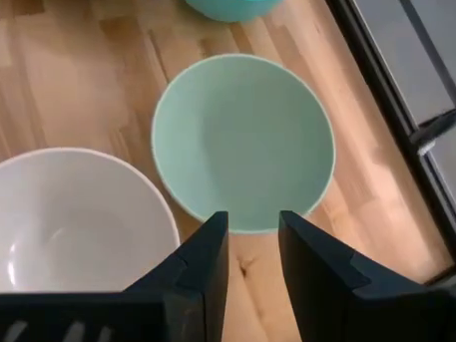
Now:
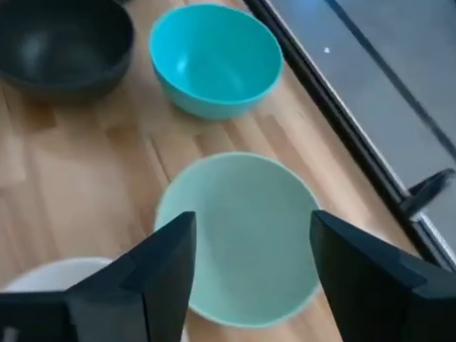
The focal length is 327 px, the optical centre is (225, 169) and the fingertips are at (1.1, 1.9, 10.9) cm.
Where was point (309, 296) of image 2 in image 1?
[309, 209]
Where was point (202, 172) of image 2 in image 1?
[204, 72]
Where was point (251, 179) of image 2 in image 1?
[258, 87]
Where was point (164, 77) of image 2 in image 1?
out of view
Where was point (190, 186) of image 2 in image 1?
[190, 87]
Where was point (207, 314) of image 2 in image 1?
[194, 213]
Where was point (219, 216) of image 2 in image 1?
[219, 124]
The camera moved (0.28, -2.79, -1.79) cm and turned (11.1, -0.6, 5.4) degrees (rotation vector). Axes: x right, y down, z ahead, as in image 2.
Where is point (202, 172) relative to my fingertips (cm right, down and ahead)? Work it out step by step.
In image 1: (204, 72)
Lens distortion: small
Without the rotation = (204, 72) rotated by (-11.1, 0.6, -5.4) degrees = (202, 140)
Shift in y = 140 - 172 = -32 px
Pixels from centre = 140 - 169 = -29 px
Depth = (focal length · move down - pixels from centre · move ahead) / shift = (327 · (-2.79) - (-29) · (-1.79)) / (-32) = (-912.33 - 51.91) / (-32) = -964.24 / (-32) = 30.1 cm
Right of the camera = (x - centre x) · depth / focal length = (202 - 225) · 30.1 / 327 = -2.1 cm
Down from the camera = (y - centre y) · depth / focal length = (172 - 169) · 30.1 / 327 = 0.3 cm
From the fingertips = (right, down, depth) - fingertips = (-2.1, 0.3, 30.1) - (1.1, 1.9, 10.9) = (-3.2, -1.6, 19.2) cm
Between the fingers? no
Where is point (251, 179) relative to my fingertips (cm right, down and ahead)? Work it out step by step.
In image 1: (258, 87)
Lens distortion: small
Without the rotation = (258, 87) rotated by (-11.1, 0.6, -5.4) degrees = (256, 149)
Shift in y = 149 - 179 = -30 px
Pixels from centre = 149 - 169 = -20 px
Depth = (focal length · move down - pixels from centre · move ahead) / shift = (327 · (-2.79) - (-20) · (-1.79)) / (-30) = (-912.33 - 35.8) / (-30) = -948.13 / (-30) = 31.6 cm
Right of the camera = (x - centre x) · depth / focal length = (251 - 225) · 31.6 / 327 = 2.5 cm
Down from the camera = (y - centre y) · depth / focal length = (179 - 169) · 31.6 / 327 = 1.0 cm
From the fingertips = (right, down, depth) - fingertips = (2.5, 1.0, 31.6) - (1.1, 1.9, 10.9) = (1.4, -0.9, 20.7) cm
Between the fingers? no
